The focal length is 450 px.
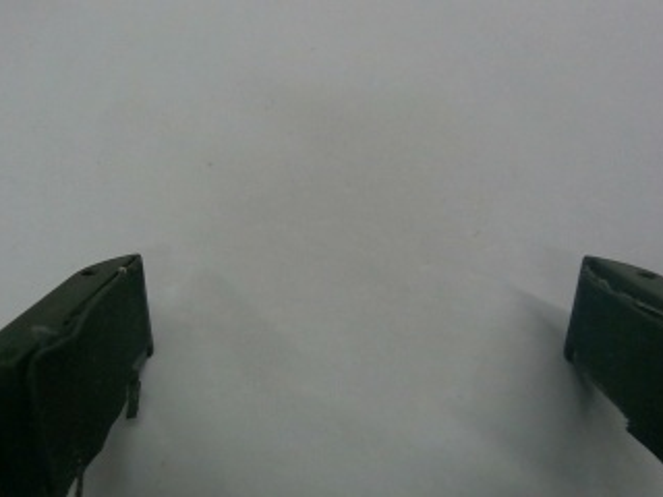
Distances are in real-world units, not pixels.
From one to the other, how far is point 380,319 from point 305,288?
0.74 inches

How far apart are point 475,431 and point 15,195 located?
0.414 ft

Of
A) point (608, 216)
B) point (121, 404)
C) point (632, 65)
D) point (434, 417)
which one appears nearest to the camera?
point (121, 404)

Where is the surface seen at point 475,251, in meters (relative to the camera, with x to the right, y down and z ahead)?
(0.036, 0.001, 0.113)

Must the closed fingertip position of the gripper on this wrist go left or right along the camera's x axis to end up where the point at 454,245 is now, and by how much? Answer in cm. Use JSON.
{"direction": "right", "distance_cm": 2.5}

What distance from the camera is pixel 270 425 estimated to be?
0.093 metres

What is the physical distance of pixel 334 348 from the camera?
101mm

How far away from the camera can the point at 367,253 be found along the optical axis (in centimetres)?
11.2

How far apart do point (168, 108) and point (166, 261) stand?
50mm

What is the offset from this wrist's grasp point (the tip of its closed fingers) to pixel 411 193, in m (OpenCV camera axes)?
(0.016, -0.021, 0.007)

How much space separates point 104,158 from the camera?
0.399 ft

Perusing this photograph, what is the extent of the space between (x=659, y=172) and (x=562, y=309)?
0.180ft

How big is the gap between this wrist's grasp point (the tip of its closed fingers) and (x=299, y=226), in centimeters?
1.8

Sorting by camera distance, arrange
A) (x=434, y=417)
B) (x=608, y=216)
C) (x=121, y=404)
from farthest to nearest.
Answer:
(x=608, y=216) > (x=434, y=417) > (x=121, y=404)

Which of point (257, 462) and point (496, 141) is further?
point (496, 141)

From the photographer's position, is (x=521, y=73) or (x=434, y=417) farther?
(x=521, y=73)

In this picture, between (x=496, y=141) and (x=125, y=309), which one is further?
(x=496, y=141)

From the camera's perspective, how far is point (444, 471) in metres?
0.090

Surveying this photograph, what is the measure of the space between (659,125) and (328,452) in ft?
0.433

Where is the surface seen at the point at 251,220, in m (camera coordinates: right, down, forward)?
(-0.020, -0.007, 0.115)

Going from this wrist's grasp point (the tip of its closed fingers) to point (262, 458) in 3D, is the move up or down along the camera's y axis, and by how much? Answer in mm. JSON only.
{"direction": "down", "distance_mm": 36}

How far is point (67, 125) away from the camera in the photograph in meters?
0.126

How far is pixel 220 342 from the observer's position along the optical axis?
10.0 centimetres

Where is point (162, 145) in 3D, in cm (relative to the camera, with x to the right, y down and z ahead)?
(-4.7, -2.9, 12.4)

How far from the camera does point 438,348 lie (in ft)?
0.333

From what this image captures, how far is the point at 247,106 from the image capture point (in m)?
0.132

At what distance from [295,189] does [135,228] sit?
1.65 inches
